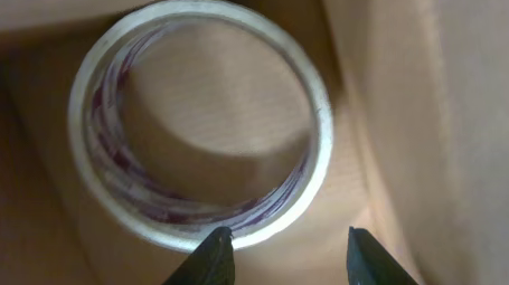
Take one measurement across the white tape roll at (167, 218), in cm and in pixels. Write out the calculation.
Actual size ≈ 8.9 cm
Edges: (70, 130), (331, 117)
Apparent size = √((331 - 70)² + (130 - 117)²) = 261 px
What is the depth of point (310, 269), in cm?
16.3
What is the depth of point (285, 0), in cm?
13.7
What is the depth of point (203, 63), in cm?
14.2
